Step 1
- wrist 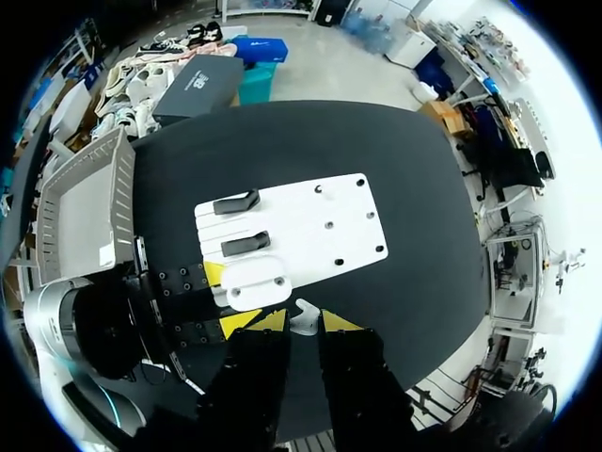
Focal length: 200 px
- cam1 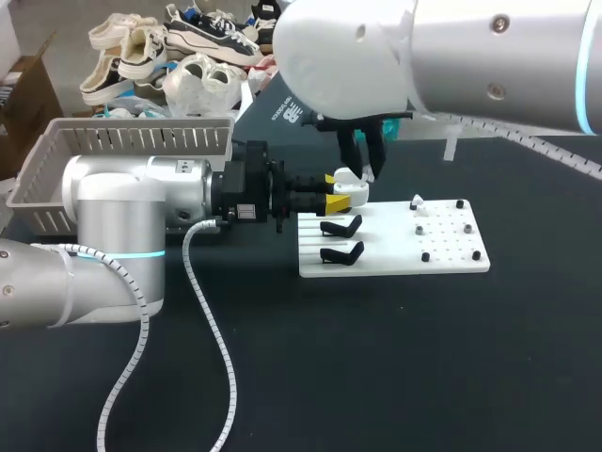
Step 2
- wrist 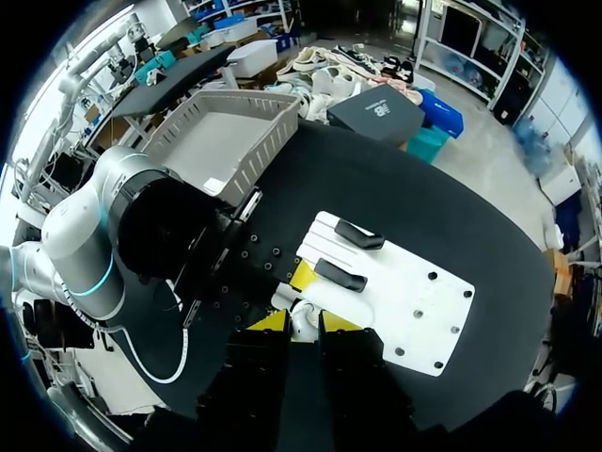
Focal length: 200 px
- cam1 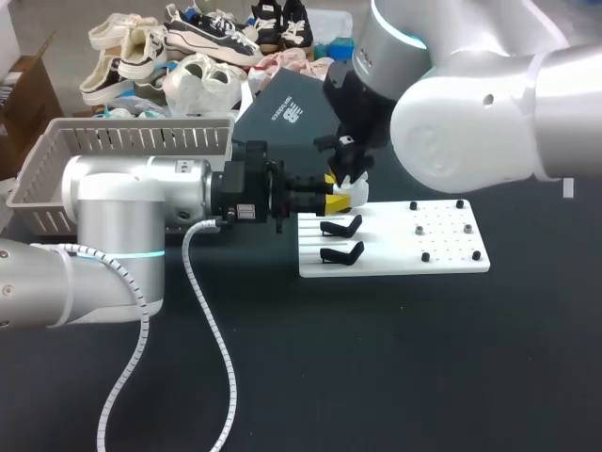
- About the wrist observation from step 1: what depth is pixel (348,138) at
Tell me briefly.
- Estimated at 356 millimeters.
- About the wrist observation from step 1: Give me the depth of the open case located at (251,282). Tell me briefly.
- 128 millimeters.
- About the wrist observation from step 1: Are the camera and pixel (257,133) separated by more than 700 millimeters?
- no
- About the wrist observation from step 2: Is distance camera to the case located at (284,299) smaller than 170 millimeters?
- no
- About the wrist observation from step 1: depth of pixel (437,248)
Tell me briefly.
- About 376 millimeters from the camera.
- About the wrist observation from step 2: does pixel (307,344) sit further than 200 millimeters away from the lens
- yes
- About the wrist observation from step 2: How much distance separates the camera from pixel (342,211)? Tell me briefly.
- 308 millimeters, roughly.
